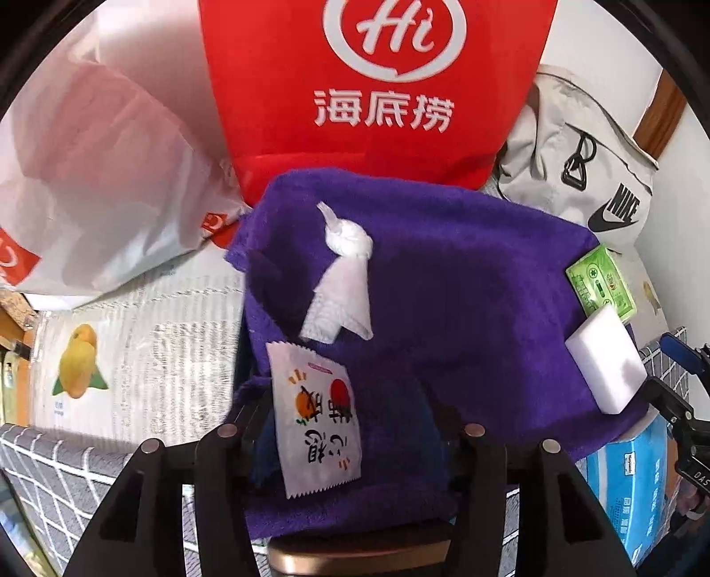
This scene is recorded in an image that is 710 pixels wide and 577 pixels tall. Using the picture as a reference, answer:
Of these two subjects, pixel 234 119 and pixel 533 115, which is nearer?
pixel 234 119

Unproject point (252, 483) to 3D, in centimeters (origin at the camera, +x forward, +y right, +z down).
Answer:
(6.4, -2.8, 5.1)

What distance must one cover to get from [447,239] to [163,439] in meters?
0.256

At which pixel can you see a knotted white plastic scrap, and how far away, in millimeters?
[344,284], 162 millimeters

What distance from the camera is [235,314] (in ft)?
0.566

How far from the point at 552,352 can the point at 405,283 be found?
0.134 m

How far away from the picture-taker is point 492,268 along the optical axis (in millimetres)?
201

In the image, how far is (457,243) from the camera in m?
0.208

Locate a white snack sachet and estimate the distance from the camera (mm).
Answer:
[315, 422], 103 mm

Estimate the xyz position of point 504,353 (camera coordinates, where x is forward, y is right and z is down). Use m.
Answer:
(0.169, 0.108, 0.032)

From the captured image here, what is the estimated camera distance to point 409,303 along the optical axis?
0.590ft

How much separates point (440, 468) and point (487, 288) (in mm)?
158

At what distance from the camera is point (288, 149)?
171 mm

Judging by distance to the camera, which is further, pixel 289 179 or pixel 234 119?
pixel 289 179

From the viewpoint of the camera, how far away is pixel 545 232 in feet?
0.688

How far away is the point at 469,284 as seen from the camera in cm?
19.2

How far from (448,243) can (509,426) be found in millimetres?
146

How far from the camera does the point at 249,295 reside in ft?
0.404

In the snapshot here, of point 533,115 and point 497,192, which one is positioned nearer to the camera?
point 533,115
